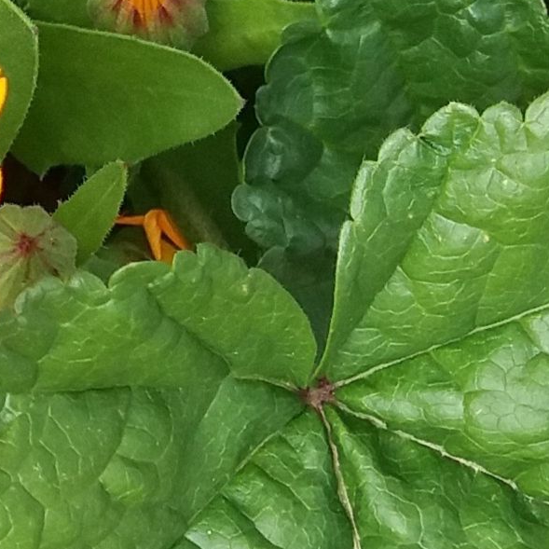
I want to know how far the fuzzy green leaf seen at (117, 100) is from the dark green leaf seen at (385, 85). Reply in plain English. The straight-line distance between the fuzzy green leaf seen at (117, 100) and the dark green leaf seen at (385, 85) is 2.2 centimeters.
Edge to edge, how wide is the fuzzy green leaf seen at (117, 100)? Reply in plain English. The fuzzy green leaf seen at (117, 100) is roughly 1.0 centimeters across.
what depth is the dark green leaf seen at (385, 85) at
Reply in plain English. Relative to the camera, the dark green leaf seen at (385, 85) sits at a depth of 17.9 centimeters.
